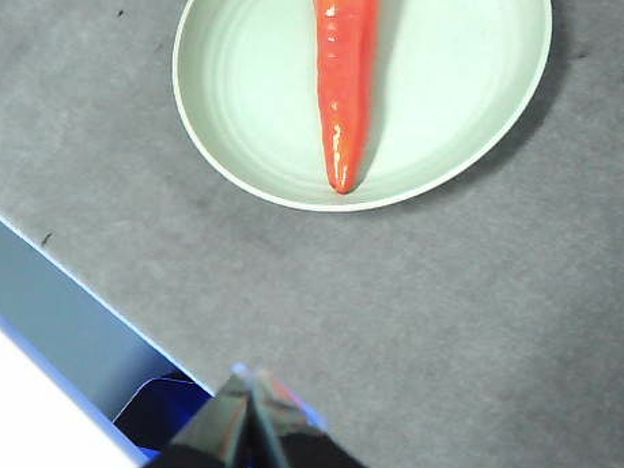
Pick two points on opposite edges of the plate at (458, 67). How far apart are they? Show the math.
Actual size ≈ 19.0 cm
Edge pixels: (171, 78), (540, 78)
Size in pixels = 540 - 171 = 369 px
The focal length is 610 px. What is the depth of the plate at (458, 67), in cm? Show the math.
Distance = focal length * actual size / size in pixels = 610 * 19.0 / 369 = 31.4 cm
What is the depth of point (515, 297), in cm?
29.2
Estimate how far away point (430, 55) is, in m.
0.33
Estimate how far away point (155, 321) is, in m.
0.34
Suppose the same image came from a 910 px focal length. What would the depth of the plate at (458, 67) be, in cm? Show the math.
Distance = focal length * actual size / size in pixels = 910 * 19.0 / 369 = 46.9 cm
